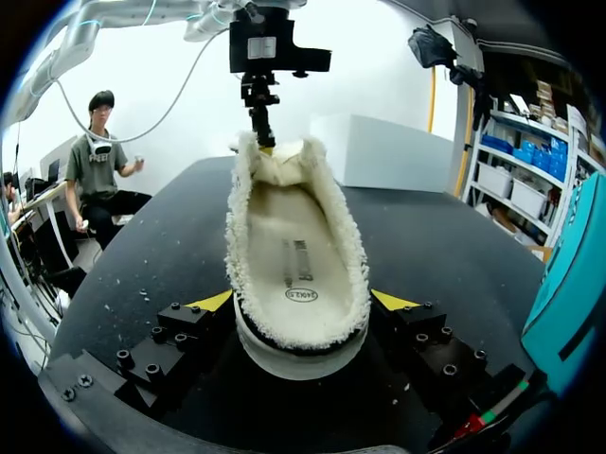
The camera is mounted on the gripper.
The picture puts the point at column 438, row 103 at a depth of 136 centimetres.
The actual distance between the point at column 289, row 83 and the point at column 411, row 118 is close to 114 centimetres.
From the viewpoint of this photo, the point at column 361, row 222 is 25 centimetres away.
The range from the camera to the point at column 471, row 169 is 155 centimetres.
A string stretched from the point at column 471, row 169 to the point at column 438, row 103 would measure 80 centimetres.
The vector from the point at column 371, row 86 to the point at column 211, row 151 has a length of 139 centimetres.
